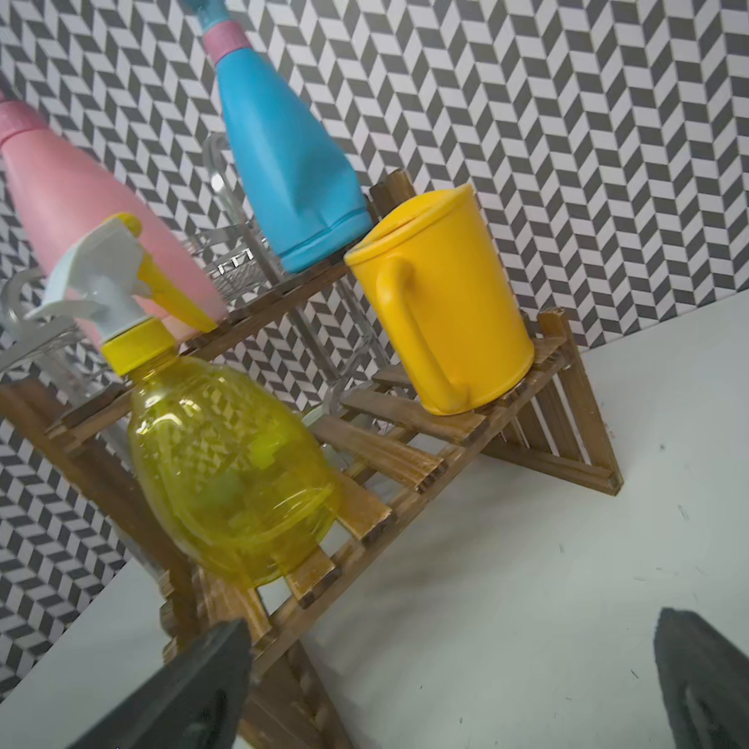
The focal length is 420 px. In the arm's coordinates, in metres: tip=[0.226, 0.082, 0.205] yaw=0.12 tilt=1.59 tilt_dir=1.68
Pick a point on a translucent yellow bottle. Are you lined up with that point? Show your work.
Translucent yellow bottle: at (227, 467)
Going straight down, the gripper lands: below the image
Gap right in the image ≈ -0.106 m
Gap up in the image ≈ 0.113 m
Image right, in the arm's axes = (cos(yaw), sin(yaw)) = (cos(0.12), sin(0.12)) = (0.993, 0.120)
Image up, in the arm's axes = (-sin(yaw), cos(yaw)) = (-0.120, 0.993)
Move = gap right · image right + gap up · image up = -0.106 · (0.993, 0.120) + 0.113 · (-0.120, 0.993) = (-0.119, 0.099) m
New position = tip + move = (0.226, 0.082) + (-0.119, 0.099) = (0.107, 0.181) m
Distance to move = √((-0.119)² + 0.099²) = 0.155 m
Lined up (within 0.02 m)? 0.155 ≥ 0.02, so no
